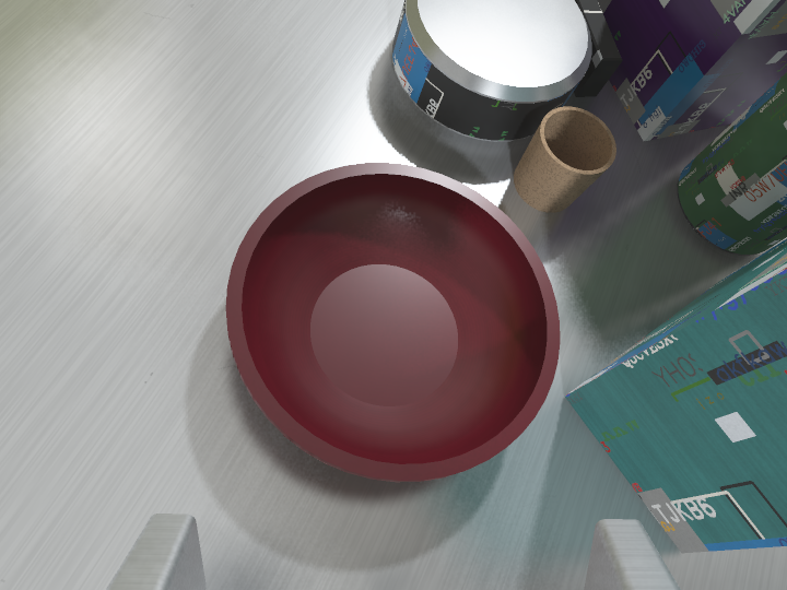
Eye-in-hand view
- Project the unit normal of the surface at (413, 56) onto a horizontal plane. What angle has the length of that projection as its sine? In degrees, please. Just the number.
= 90
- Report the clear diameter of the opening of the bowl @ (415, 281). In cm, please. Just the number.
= 10.5
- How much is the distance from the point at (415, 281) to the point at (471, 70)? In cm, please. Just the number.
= 8.8
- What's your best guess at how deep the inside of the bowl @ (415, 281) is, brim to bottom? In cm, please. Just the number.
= 2.6
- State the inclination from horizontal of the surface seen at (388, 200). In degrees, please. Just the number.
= 55
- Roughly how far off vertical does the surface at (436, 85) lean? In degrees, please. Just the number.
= 0
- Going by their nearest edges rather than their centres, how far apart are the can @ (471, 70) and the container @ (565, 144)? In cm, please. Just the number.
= 0.6
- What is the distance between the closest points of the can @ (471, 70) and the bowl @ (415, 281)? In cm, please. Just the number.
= 4.4
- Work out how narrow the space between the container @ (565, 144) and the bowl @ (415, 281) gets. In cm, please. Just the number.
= 3.3
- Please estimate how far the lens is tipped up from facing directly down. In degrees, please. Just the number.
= 27
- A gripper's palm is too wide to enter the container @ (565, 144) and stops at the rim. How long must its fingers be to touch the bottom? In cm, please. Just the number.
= 3.0
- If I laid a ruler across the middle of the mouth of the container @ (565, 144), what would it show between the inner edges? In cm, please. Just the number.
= 3.0
